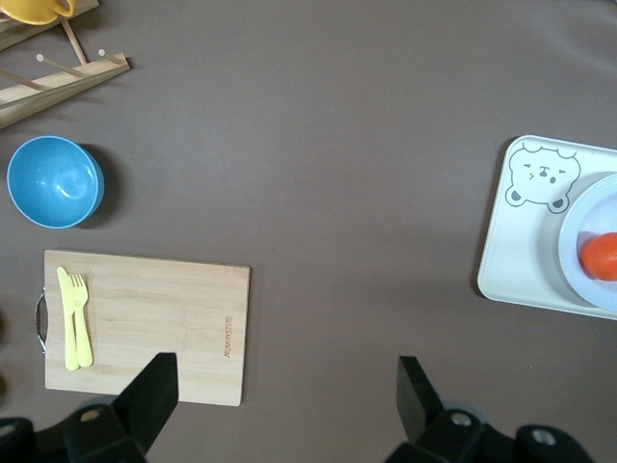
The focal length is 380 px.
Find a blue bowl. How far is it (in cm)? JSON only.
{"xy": [54, 178], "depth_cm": 57.7}
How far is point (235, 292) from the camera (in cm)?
60.2
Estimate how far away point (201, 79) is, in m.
0.58
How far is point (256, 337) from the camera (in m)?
0.62
